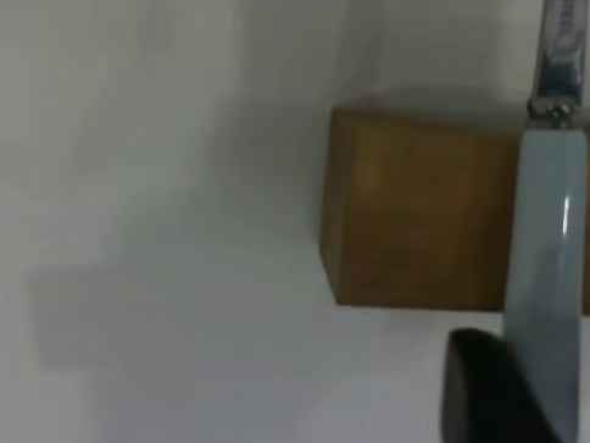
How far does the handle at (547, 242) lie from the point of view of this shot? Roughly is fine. Roughly 12 centimetres.
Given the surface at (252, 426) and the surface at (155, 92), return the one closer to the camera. The surface at (155, 92).
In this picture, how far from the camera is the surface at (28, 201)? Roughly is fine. Roughly 16 centimetres.
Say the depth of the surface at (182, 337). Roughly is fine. Roughly 17 centimetres.
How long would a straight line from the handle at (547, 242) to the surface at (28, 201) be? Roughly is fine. Roughly 10 centimetres.
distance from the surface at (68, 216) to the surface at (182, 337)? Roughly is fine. Roughly 4 centimetres.
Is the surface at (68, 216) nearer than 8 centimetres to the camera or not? Nope.
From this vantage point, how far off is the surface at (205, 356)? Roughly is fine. Roughly 17 centimetres.
